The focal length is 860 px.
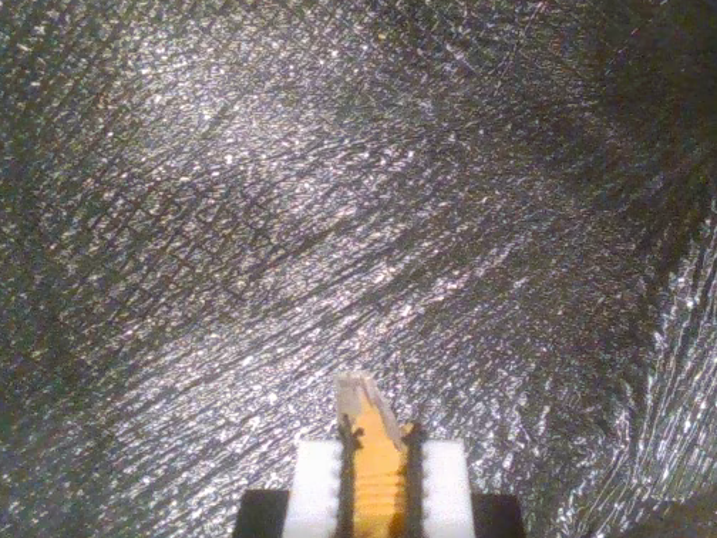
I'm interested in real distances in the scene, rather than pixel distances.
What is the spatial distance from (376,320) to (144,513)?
12.4cm

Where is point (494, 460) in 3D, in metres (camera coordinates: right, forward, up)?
(0.060, 0.383, -0.085)

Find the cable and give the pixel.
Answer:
[373, 456]

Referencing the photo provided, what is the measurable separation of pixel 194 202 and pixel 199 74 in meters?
0.050

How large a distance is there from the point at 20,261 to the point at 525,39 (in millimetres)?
225

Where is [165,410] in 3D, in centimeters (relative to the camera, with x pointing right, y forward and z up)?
(-7.8, 35.7, -5.8)

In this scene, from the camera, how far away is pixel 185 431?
360mm

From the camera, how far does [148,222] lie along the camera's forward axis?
1.141ft

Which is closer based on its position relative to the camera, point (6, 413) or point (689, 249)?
point (6, 413)

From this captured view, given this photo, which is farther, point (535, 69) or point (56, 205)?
point (535, 69)

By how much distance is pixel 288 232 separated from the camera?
359 mm

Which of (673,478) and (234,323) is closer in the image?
(234,323)

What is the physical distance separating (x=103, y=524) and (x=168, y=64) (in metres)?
0.187

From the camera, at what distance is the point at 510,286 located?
379mm

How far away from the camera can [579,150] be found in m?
0.381

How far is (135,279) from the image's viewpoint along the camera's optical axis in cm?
34.9

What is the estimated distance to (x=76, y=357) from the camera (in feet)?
1.141

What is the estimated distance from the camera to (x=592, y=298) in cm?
38.6
